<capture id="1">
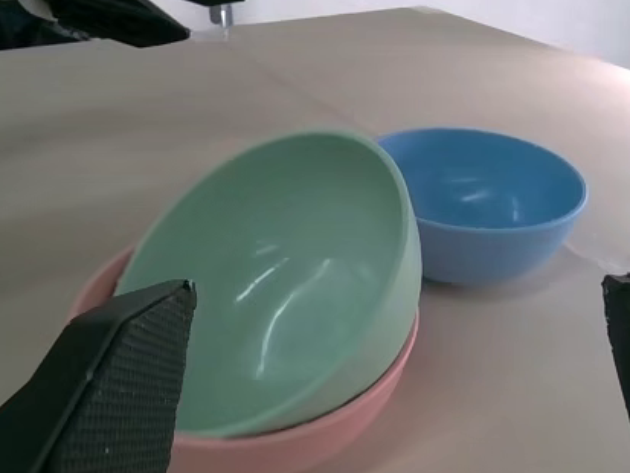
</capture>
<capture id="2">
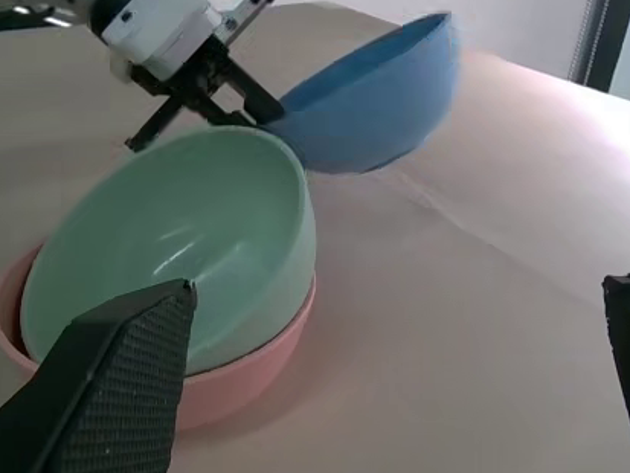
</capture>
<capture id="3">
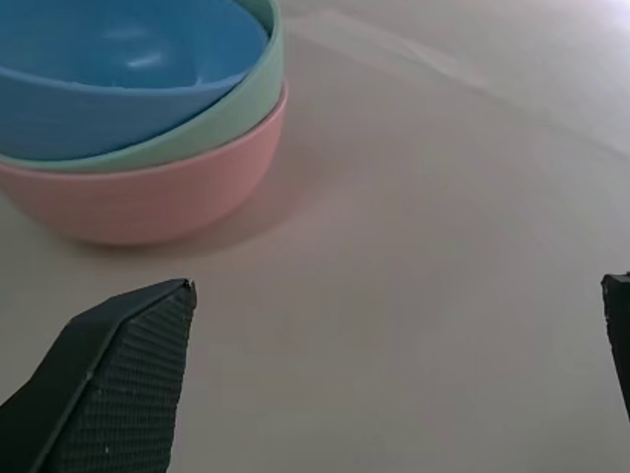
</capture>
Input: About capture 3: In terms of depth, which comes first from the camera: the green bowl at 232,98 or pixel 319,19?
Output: The green bowl at 232,98
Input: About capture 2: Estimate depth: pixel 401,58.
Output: Roughly 313 mm
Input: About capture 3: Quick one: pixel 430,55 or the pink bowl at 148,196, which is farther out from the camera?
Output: Pixel 430,55
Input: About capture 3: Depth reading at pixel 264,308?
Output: Roughly 223 mm
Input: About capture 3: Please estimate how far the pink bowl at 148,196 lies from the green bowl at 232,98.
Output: Roughly 46 mm
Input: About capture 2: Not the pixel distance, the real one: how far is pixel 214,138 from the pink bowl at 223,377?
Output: Roughly 119 mm
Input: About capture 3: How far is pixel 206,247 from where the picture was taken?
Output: Roughly 251 mm
